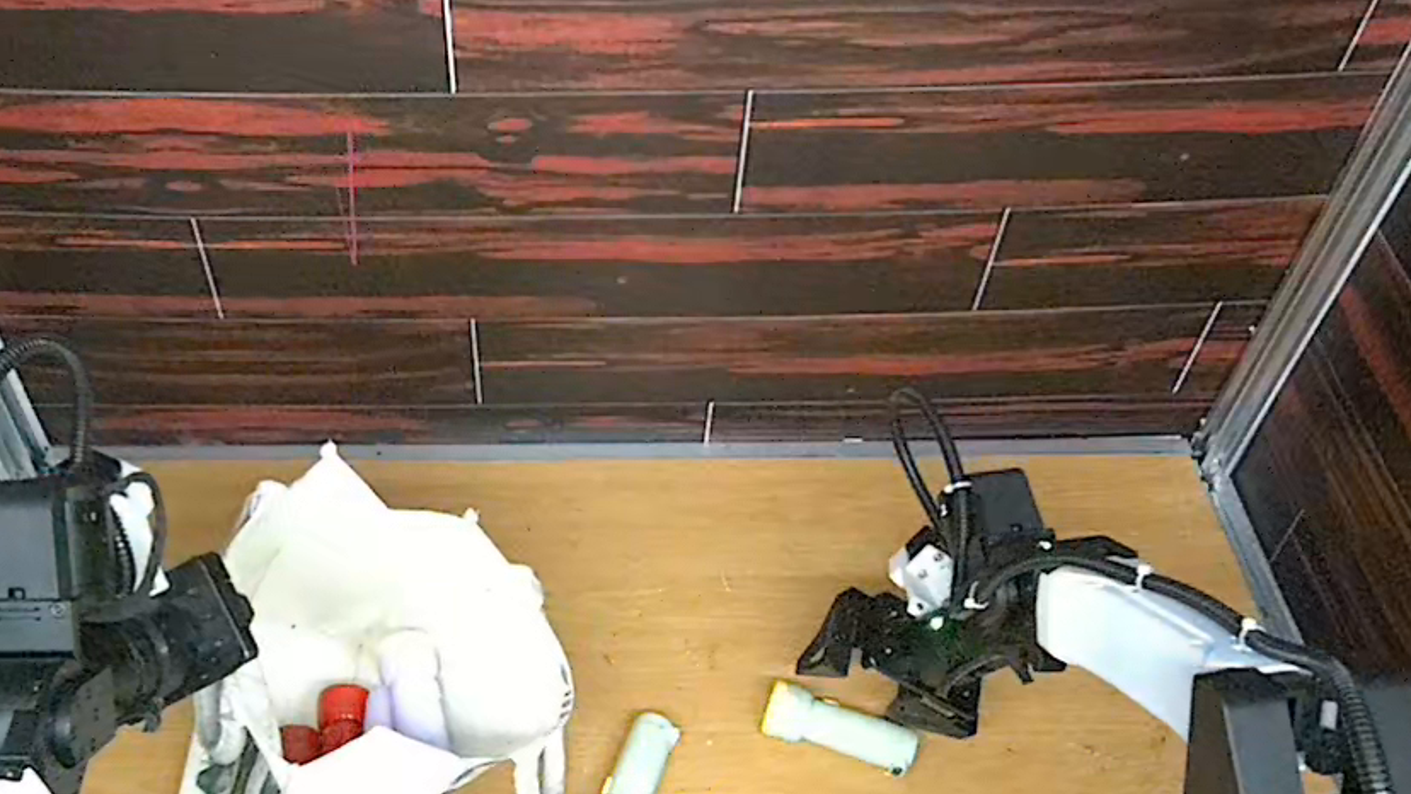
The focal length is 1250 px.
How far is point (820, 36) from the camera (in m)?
0.911
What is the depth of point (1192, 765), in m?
0.579
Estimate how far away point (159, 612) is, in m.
0.675
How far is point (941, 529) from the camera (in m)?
0.864
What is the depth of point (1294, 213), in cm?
105.0
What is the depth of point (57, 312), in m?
1.126
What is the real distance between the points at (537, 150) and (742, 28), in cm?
18.4
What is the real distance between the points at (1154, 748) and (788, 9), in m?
0.642
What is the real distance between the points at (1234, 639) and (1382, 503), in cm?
53.0
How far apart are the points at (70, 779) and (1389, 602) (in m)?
0.992
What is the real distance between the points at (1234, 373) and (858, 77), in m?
0.508
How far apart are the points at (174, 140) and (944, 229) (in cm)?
62.5
